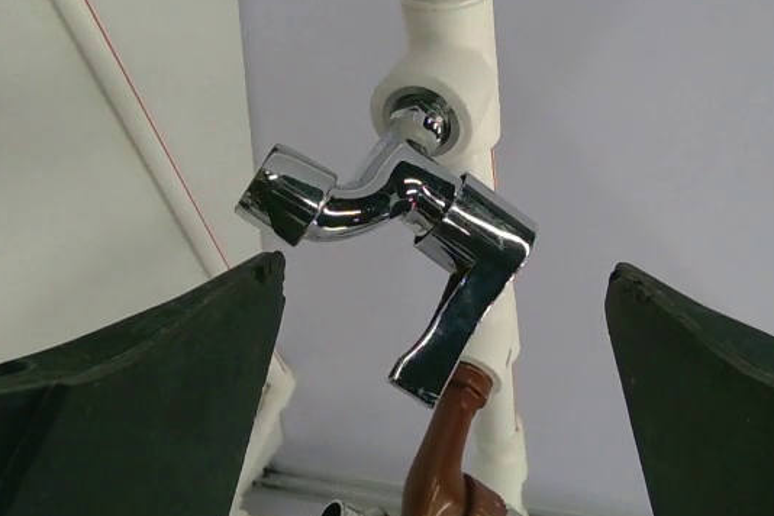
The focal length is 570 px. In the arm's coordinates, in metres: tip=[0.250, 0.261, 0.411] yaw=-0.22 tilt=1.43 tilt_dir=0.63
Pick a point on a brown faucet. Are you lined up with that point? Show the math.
Brown faucet: at (451, 465)
Where the gripper would land, going straight down: (346, 253)
Error right in the picture ≈ 0.096 m
Error up in the picture ≈ -0.108 m
Picture right, in the arm's axes = (cos(yaw), sin(yaw)) = (cos(-0.22), sin(-0.22)) = (0.976, -0.218)
Picture up, in the arm's axes = (-sin(yaw), cos(yaw)) = (0.218, 0.976)
Move = error right · picture right + error up · picture up = 0.096 · (0.976, -0.218) + (-0.108) · (0.218, 0.976) = (0.070, -0.126) m
Goal = tip + move = (0.250, 0.261) + (0.070, -0.126) = (0.320, 0.135) m
Length of the move = √(0.070² + (-0.126)²) = 0.144 m
Lined up (within 0.02 m)? 0.144 ≥ 0.02, so no
